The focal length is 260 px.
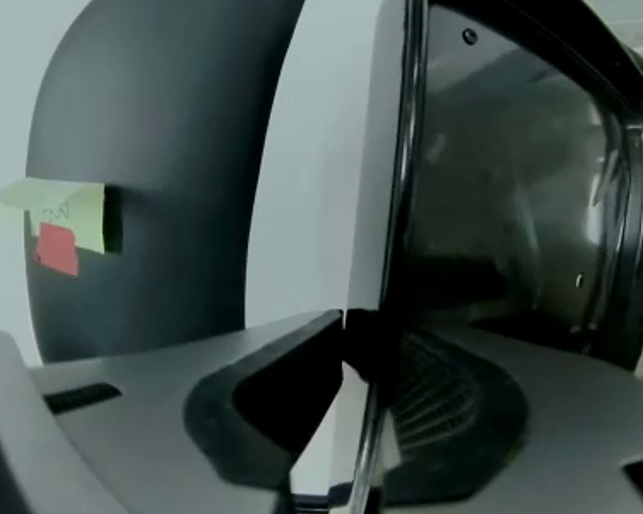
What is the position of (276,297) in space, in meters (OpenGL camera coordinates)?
(-0.070, -0.064, -0.415)

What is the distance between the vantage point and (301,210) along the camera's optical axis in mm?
386

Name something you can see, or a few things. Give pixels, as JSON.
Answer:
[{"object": "seat", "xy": [527, 202]}]

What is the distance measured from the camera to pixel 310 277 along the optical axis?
41.7 centimetres

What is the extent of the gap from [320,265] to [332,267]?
0.019 meters

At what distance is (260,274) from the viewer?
1.315 ft

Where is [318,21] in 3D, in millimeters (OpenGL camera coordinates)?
(-15, 358, -295)

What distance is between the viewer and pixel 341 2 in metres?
0.286

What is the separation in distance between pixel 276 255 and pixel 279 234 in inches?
1.24

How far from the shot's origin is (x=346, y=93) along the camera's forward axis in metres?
0.338

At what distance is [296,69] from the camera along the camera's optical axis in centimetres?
31.8

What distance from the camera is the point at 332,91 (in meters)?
0.335

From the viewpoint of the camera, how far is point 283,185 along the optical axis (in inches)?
14.58

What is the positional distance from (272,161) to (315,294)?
0.709ft
